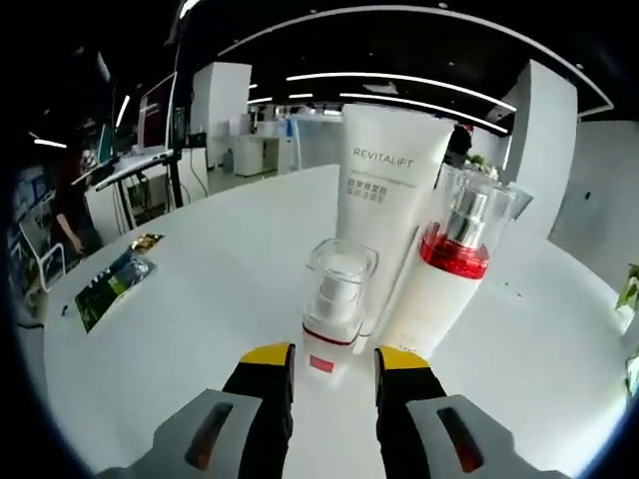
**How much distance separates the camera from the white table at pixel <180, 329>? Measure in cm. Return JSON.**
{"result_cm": 16.1}

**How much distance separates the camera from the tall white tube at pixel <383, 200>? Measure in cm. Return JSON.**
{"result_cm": 10.3}

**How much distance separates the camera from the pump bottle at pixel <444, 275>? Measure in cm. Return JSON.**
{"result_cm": 9.2}

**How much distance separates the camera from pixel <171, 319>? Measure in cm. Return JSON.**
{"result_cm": 16.7}

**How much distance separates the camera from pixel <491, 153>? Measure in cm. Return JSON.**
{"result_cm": 384.6}

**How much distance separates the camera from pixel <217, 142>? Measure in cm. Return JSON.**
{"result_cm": 331.7}

